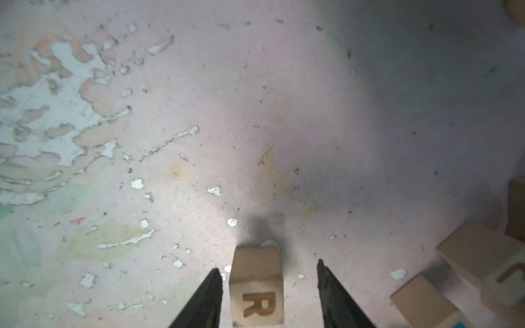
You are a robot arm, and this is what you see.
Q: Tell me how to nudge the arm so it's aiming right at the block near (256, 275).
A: Adjust 0.6 cm to the left and 0.6 cm down.
